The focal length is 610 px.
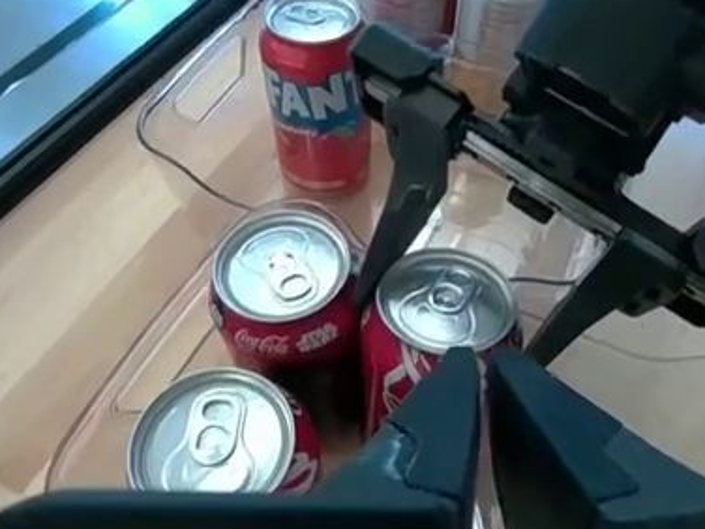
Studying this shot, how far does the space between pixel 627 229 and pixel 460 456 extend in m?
0.183

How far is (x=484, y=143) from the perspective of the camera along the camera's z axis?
0.792 ft

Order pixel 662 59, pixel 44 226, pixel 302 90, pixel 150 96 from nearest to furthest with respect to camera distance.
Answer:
1. pixel 662 59
2. pixel 302 90
3. pixel 44 226
4. pixel 150 96

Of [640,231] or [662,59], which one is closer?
[662,59]

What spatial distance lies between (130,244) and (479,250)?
23.1cm

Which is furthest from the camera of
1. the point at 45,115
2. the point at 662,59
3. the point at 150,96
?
the point at 45,115

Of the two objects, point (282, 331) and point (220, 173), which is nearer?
point (282, 331)

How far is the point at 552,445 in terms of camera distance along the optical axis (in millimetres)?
66

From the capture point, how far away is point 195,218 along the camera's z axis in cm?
42.5

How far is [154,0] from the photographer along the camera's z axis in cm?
219.1

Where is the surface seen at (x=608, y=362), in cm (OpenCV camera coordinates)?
(15.4, 5.9, 35.3)

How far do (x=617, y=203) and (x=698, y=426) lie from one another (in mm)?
181

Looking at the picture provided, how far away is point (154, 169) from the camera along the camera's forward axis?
453 millimetres

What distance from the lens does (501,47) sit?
40.8cm

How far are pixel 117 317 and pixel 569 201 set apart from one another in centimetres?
27.7

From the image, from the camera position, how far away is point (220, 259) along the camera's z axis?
0.819 feet

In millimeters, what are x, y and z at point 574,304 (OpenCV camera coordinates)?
(80, 15, 213)

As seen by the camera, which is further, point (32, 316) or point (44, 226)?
point (44, 226)

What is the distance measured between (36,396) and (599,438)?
353mm

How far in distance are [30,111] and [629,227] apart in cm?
198.2

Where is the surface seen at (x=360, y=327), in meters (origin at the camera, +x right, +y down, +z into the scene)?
(0.004, 0.025, 0.242)

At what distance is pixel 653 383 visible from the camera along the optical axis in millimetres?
344

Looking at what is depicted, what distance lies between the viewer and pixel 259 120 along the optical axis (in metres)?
0.481
